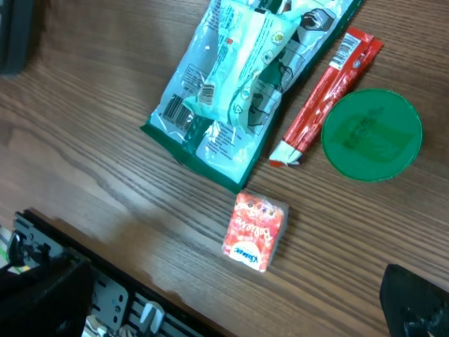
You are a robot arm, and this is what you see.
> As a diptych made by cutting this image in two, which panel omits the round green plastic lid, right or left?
Left.
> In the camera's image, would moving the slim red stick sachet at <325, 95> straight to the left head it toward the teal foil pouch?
Yes.
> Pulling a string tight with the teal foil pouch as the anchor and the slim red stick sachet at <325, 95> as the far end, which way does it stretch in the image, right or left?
Right.
